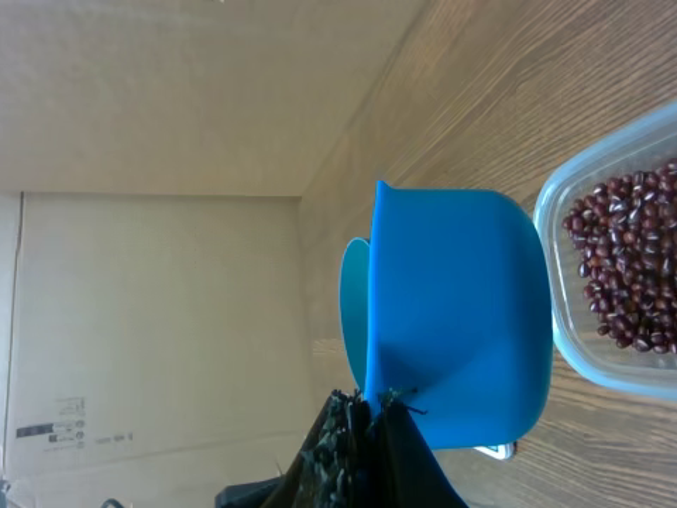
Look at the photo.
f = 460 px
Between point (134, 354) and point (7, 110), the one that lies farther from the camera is point (134, 354).
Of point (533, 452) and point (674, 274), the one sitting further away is point (533, 452).
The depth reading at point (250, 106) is 72.0cm.
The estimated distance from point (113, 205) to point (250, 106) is 53.6cm.
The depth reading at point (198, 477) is 110.5cm.
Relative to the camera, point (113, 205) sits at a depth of 108.5cm.
